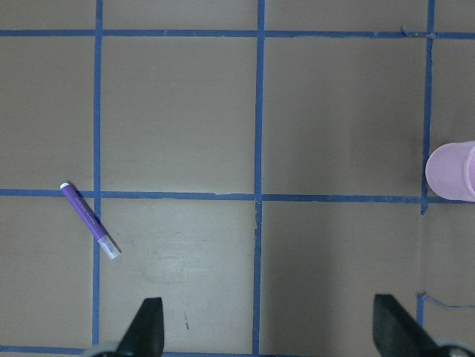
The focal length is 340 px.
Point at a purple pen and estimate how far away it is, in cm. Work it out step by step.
Position in the image: (78, 204)
Endpoints: (63, 183), (116, 256)
Span in pixels = sqrt((116 - 63)^2 + (256 - 183)^2) = 90 px
Real span ≈ 13.4 cm
Depth = focal length * real span / span in pixels = 340 * 13.4 / 90 = 50.6 cm
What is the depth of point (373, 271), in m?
0.51
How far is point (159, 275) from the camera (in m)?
0.52
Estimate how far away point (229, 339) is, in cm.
51.7
